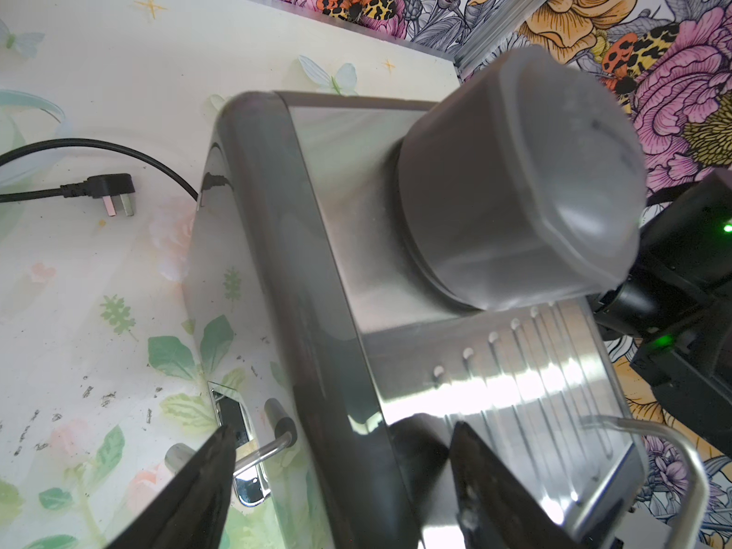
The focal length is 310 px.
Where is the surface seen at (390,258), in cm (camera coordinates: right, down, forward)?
(0.8, -0.5, 10.7)

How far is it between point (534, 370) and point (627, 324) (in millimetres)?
194

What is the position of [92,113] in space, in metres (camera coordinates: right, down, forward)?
(-0.282, -0.155, 0.298)

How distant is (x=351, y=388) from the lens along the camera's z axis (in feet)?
0.294

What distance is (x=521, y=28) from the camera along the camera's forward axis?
66.2 centimetres

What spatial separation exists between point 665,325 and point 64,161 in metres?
0.536

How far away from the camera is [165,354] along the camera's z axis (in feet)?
0.942

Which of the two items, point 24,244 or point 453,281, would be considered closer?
point 453,281

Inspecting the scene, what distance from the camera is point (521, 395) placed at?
12.7 cm

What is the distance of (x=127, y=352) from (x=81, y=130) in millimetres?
212

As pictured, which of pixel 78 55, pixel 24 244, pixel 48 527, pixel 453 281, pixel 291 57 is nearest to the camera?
pixel 453 281

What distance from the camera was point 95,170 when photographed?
0.289 metres

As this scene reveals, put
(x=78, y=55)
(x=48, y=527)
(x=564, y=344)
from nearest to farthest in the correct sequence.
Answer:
(x=564, y=344) → (x=48, y=527) → (x=78, y=55)

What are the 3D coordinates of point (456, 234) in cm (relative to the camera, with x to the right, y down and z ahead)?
(2.6, -1.1, 9.4)

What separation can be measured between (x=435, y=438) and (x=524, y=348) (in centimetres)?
5.8

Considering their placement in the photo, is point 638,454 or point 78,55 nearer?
point 638,454

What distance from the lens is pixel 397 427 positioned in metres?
0.094

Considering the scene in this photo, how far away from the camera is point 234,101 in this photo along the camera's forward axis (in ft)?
0.325

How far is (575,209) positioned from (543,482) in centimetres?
9.8

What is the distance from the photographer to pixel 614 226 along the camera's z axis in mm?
88

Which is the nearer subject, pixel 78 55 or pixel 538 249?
pixel 538 249

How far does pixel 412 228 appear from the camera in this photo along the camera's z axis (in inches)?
4.11

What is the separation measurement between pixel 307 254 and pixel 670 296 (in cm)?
29.5
